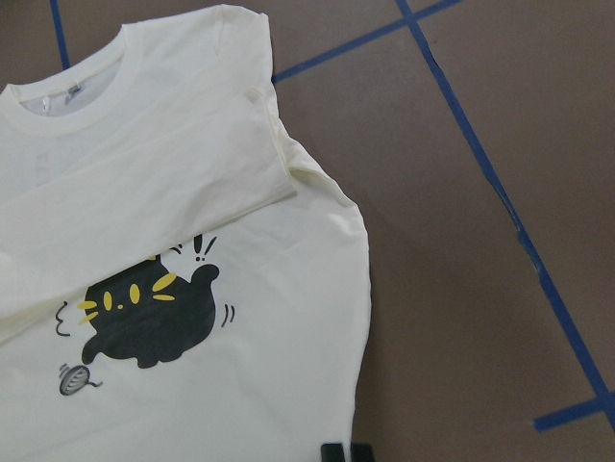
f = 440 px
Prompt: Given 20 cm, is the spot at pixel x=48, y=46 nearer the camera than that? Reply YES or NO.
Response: NO

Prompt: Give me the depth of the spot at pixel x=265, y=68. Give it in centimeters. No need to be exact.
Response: 49 cm

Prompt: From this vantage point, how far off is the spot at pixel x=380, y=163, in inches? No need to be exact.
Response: 17 in

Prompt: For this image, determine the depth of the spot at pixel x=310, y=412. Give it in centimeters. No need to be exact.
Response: 39 cm

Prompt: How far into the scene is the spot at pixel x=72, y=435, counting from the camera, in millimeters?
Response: 424 mm

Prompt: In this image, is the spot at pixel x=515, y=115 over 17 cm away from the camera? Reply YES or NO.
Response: YES

